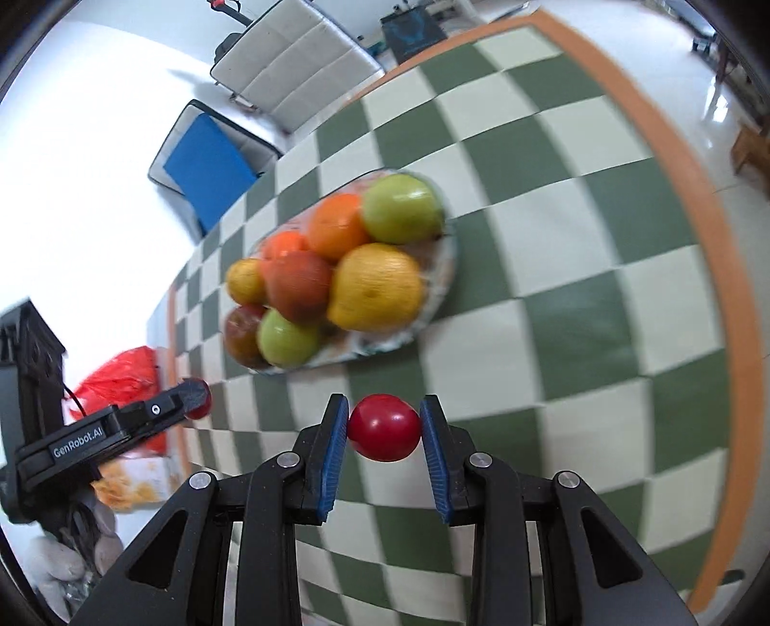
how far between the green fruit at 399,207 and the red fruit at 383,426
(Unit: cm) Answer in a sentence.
The green fruit at 399,207 and the red fruit at 383,426 sit about 13.8 cm from each other.
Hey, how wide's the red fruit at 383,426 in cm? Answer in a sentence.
To grasp the red fruit at 383,426, the gripper must open about 3.0 cm.
